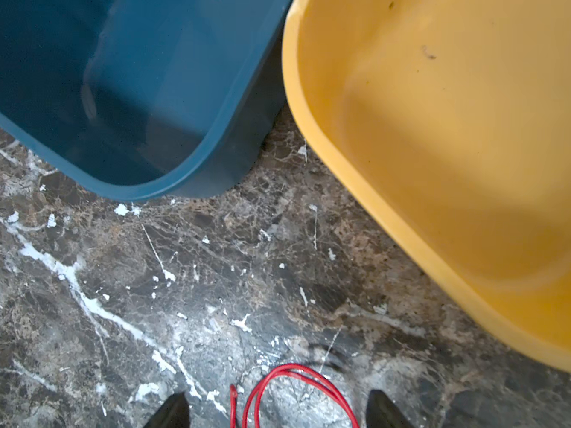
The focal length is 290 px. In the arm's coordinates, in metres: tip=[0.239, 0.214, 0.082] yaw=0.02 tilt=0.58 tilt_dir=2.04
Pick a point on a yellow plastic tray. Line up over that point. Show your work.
Yellow plastic tray: at (492, 112)
Spot straight below the gripper: (308, 344)
Offset right in the image ≈ 0.092 m
Offset up in the image ≈ 0.111 m
Image right, in the arm's axes = (cos(yaw), sin(yaw)) = (cos(0.02), sin(0.02)) = (1.000, 0.020)
Image up, in the arm's axes = (-sin(yaw), cos(yaw)) = (-0.020, 1.000)
Move = offset right * image right + offset up * image up = 0.092 * (1.000, 0.020) + 0.111 * (-0.020, 1.000) = (0.090, 0.113) m
Goal = tip + move = (0.239, 0.214) + (0.090, 0.113) = (0.329, 0.327) m
Distance to move = sqrt(0.090^2 + 0.113^2) = 0.144 m
Lined up before moving (within 0.02 m)? 0.144 >= 0.02, so no
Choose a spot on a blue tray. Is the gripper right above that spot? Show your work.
Blue tray: at (133, 83)
Spot straight below the gripper: (308, 344)
Offset right in the image ≈ -0.113 m
Offset up in the image ≈ 0.155 m
Image right, in the arm's axes = (cos(yaw), sin(yaw)) = (cos(0.02), sin(0.02)) = (1.000, 0.020)
Image up, in the arm's axes = (-sin(yaw), cos(yaw)) = (-0.020, 1.000)
Move = offset right * image right + offset up * image up = -0.113 * (1.000, 0.020) + 0.155 * (-0.020, 1.000) = (-0.116, 0.153) m
Goal = tip + move = (0.239, 0.214) + (-0.116, 0.153) = (0.123, 0.367) m
Distance to move = sqrt((-0.116)^2 + 0.153^2) = 0.192 m
Lined up (within 0.02 m)? 0.192 >= 0.02, so no
